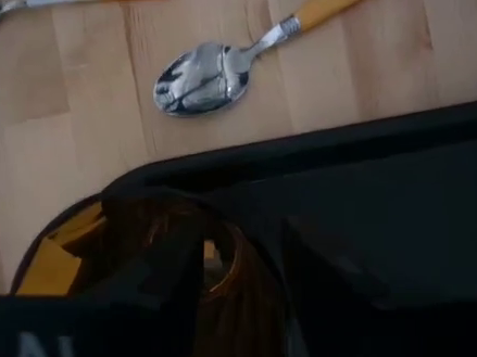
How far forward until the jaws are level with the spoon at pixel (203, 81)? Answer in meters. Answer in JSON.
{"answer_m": 0.124}
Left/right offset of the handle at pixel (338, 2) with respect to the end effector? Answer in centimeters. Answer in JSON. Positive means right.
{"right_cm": 6.3}
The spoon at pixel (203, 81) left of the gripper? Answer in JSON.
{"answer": true}
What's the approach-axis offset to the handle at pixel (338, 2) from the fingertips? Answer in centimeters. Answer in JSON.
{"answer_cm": 13.6}
